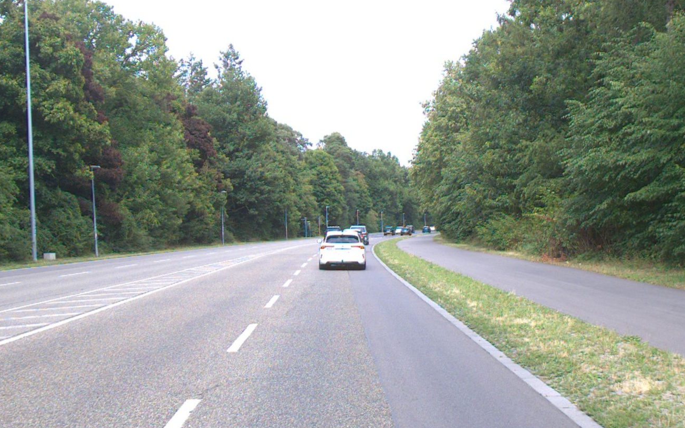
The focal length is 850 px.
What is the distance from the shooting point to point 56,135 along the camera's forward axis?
48.5 metres

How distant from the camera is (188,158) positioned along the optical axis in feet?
252

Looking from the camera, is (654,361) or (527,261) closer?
(654,361)

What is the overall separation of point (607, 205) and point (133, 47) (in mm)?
49530

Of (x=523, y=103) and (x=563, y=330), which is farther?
(x=523, y=103)

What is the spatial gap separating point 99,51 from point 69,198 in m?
19.5

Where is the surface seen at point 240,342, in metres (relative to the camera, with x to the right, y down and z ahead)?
(-1.36, 1.64, 11.30)

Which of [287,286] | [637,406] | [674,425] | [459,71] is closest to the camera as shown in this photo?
[674,425]

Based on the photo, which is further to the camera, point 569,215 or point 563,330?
point 569,215

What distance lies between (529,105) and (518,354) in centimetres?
3875

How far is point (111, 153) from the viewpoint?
58.1 metres

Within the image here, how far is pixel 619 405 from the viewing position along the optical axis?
285 inches

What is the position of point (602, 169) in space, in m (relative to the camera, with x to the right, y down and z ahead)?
(8.26, -1.36, 26.87)

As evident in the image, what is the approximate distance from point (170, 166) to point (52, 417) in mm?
64342

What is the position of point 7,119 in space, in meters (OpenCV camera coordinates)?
(-19.22, -5.17, 49.15)

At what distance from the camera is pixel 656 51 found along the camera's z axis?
2281 centimetres

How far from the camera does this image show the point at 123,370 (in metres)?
9.12

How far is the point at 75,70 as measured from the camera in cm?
4773

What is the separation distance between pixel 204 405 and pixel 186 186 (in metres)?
63.8

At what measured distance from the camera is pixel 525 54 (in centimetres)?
4805

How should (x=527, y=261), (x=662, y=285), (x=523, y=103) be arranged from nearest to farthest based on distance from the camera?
(x=662, y=285)
(x=527, y=261)
(x=523, y=103)

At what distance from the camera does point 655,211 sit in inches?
1071

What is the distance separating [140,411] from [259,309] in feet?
29.0
